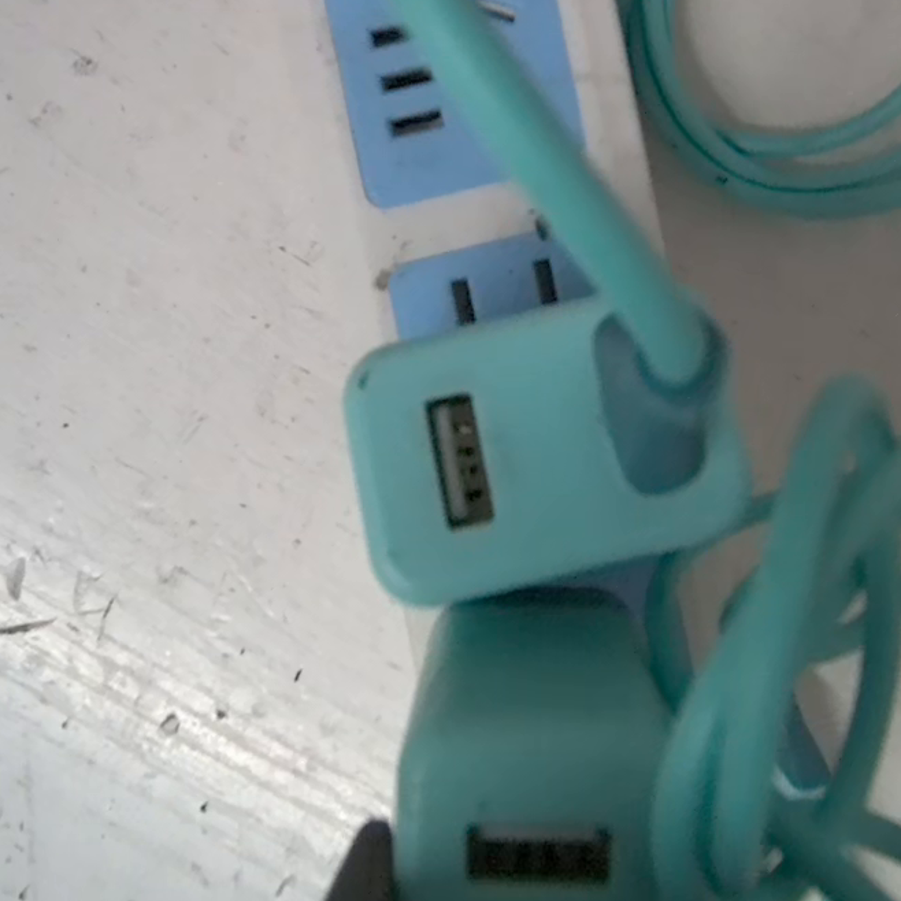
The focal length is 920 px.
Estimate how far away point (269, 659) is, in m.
0.168
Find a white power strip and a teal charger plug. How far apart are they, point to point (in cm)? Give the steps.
White power strip: pixel (578, 0), depth ~ 13.7 cm
Teal charger plug: pixel (526, 811), depth ~ 7.0 cm
Gap across the image ~ 8.1 cm
Depth gap = 13.7 - 7.0 = 6.7 cm
Straight-line distance = sqrt(gap across the image**2 + depth gap**2) = sqrt(8.1**2 + 6.7**2) = 10.5 cm
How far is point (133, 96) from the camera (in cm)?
16.4
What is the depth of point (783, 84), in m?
0.167
